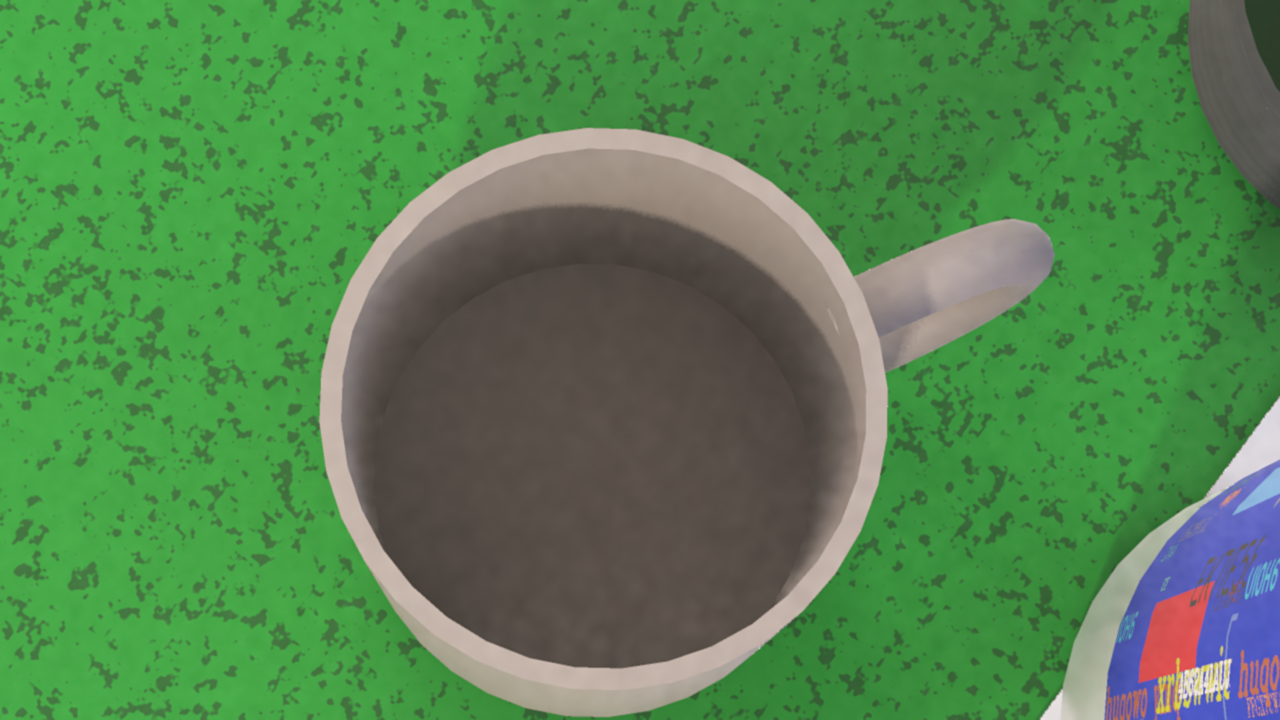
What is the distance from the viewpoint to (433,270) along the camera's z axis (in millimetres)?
456

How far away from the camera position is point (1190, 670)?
39.9 cm

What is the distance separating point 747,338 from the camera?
0.503m

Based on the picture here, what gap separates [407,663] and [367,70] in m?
0.103

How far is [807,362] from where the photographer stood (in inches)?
18.59

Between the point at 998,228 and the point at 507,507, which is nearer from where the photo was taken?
the point at 998,228

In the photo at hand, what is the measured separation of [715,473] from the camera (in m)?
0.499

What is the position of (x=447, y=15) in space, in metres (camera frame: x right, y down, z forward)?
(-0.034, -0.060, 0.514)

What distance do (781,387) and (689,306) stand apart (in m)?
0.021

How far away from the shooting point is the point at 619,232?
477 millimetres

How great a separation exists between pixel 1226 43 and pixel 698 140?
0.300ft

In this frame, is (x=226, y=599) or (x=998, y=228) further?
(x=226, y=599)

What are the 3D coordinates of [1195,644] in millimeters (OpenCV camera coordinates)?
(75, 38, 398)

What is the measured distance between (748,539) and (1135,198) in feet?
0.299

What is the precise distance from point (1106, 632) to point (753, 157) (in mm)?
105

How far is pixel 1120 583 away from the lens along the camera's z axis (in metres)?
0.481

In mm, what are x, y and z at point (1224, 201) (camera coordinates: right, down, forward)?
(102, -28, 514)

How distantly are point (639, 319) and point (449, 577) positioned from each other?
0.054 m

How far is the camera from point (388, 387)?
0.489 metres

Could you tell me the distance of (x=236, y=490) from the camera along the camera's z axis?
50.0 cm
